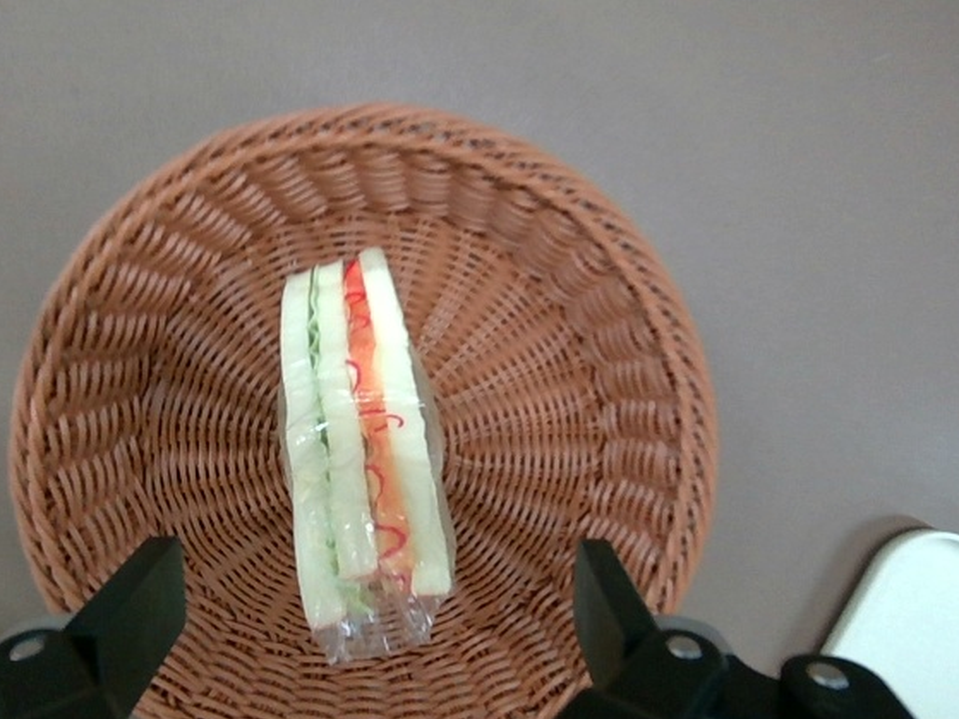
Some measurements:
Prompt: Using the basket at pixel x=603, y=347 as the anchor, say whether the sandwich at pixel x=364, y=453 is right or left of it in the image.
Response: Left.

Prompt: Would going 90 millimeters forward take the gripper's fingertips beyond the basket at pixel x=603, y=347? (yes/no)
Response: No.

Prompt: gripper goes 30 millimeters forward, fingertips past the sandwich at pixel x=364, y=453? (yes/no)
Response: No.

